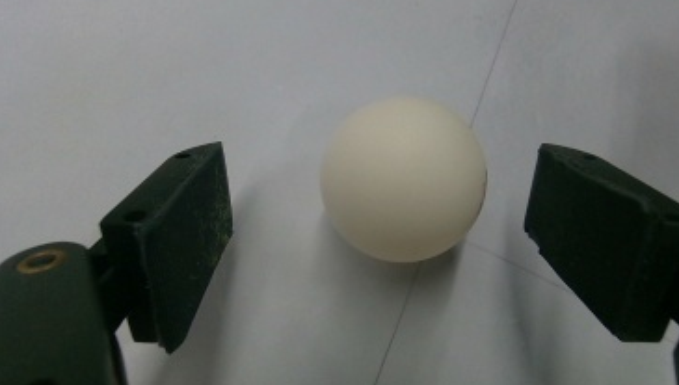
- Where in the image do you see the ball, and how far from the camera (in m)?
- (402, 177), 0.08 m
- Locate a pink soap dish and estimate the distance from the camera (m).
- No pink soap dish visible.
